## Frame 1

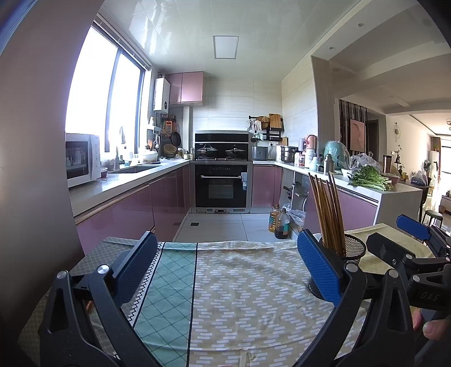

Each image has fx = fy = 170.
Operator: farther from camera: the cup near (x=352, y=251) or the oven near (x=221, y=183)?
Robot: the oven
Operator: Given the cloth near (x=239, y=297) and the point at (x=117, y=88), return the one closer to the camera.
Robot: the cloth near (x=239, y=297)
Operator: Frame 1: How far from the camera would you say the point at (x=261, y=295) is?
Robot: approx. 25 centimeters
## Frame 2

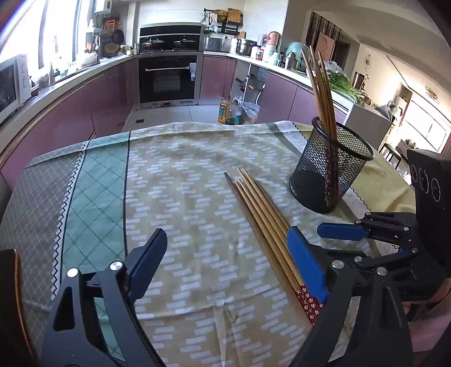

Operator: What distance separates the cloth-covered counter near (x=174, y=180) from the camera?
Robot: approx. 21 centimeters
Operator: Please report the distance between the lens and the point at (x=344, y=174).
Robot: approx. 16 centimeters
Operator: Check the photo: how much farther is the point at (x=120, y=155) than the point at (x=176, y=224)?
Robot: approx. 6 centimeters
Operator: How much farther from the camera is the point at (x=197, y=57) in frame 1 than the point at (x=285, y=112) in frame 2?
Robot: 88 centimeters
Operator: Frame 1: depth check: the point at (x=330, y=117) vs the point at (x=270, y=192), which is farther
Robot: the point at (x=270, y=192)
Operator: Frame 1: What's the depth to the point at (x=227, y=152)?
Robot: approx. 259 centimeters
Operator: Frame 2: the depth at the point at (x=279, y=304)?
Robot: approx. 12 centimeters
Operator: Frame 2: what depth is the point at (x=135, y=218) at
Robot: approx. 16 centimeters
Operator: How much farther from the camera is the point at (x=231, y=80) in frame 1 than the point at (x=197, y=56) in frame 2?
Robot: 98 centimeters
